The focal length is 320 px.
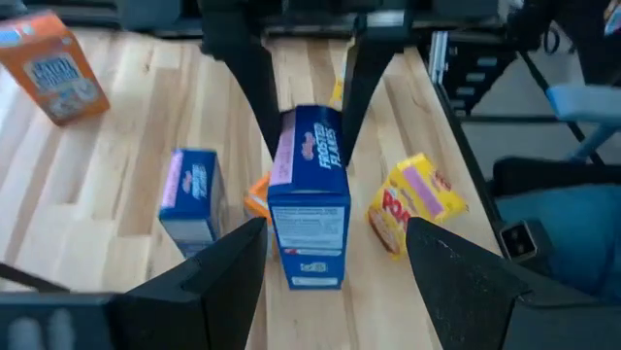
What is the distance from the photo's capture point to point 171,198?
10.53 inches

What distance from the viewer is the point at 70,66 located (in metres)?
0.39

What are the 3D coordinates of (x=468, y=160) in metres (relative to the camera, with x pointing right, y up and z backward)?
(0.251, 0.027, -0.504)

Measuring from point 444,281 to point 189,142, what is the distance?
16.92 inches

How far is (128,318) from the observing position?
38 millimetres

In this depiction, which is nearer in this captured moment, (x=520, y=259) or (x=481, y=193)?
(x=520, y=259)

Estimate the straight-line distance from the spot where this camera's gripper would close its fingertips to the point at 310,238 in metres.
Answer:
0.07

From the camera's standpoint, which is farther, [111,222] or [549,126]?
[549,126]

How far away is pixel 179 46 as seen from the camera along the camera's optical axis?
0.55 metres

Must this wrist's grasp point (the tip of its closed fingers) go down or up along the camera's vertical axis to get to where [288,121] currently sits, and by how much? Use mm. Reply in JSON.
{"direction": "up", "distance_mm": 53}

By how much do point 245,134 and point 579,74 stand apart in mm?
2621

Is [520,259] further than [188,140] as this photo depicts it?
No

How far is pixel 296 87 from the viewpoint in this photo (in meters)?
0.54

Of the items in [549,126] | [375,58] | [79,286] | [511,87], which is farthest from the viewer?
[511,87]

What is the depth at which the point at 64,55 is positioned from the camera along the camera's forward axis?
373 millimetres

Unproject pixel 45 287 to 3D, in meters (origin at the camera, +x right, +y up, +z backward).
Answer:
(-0.250, -0.102, -0.290)

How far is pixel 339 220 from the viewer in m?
0.17

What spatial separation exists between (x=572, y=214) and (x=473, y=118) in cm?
123.5

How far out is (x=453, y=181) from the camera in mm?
478

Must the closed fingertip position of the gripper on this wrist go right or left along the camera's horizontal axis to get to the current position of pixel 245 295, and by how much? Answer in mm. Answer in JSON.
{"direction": "left", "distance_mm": 27}

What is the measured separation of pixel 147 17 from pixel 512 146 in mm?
1928

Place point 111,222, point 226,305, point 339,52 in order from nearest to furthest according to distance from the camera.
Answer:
point 226,305 < point 111,222 < point 339,52

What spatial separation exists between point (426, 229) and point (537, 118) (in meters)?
2.19

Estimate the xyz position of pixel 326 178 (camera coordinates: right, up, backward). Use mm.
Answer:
(7, 0, -160)

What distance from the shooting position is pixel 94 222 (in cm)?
37.2

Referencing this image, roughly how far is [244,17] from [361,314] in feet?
1.07

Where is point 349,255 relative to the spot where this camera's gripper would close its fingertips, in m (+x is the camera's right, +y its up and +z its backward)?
(0.037, -0.078, -0.285)
